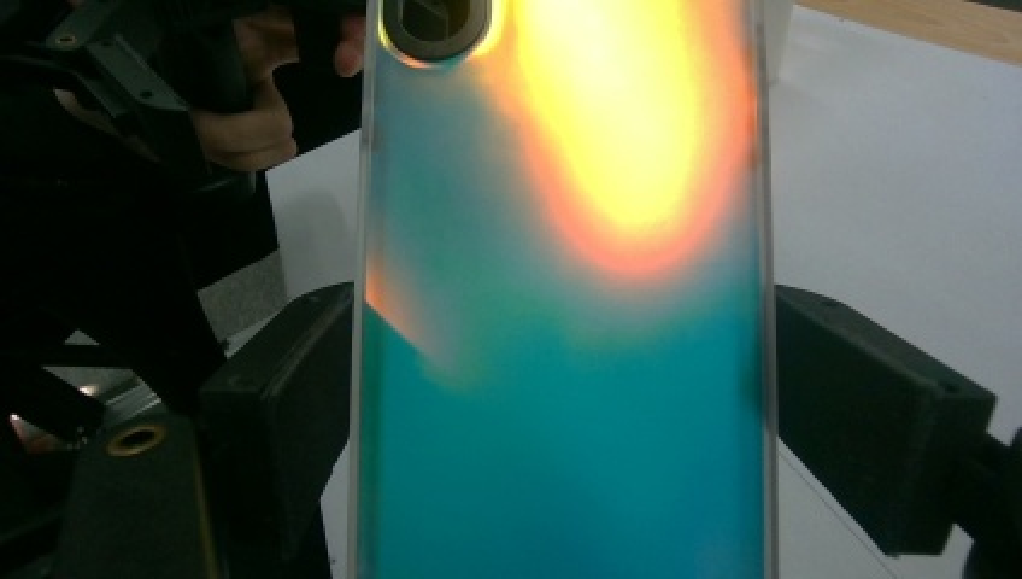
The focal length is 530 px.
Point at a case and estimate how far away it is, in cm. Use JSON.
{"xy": [560, 363], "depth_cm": 7.7}
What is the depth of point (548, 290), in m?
0.078
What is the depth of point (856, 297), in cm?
26.3
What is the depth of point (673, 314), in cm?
7.7
